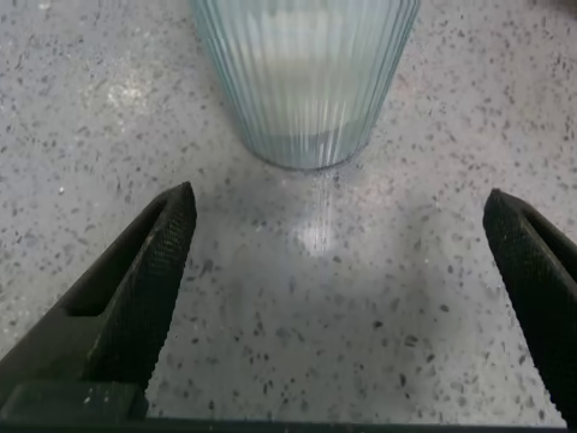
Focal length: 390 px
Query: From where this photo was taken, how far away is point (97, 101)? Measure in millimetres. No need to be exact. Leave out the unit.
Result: 205
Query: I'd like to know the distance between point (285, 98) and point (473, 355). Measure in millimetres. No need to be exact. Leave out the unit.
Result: 120
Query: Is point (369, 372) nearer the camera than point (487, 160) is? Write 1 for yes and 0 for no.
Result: 1
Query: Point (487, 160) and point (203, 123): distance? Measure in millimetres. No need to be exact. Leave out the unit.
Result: 141
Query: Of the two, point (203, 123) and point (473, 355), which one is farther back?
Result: point (203, 123)
